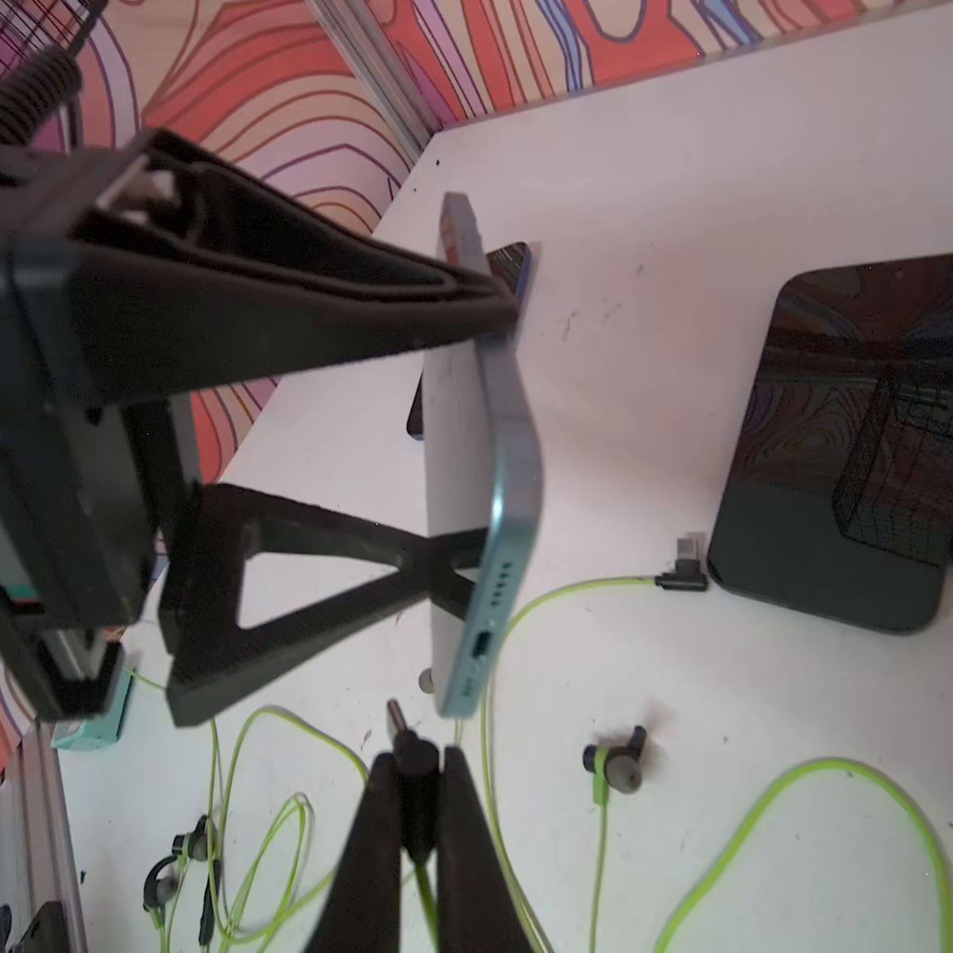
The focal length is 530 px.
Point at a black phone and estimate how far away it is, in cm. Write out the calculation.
Position in the image: (840, 501)
Endpoints: (814, 613), (897, 261)
Apparent size = sqrt((897 - 814)^2 + (613 - 261)^2) = 362 px
Physical size: about 15.4 cm
Distance = focal length * physical size / apparent size = 530 * 15.4 / 362 = 22.5 cm
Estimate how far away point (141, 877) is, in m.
0.358
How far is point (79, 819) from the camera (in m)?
0.430
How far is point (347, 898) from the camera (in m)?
0.064
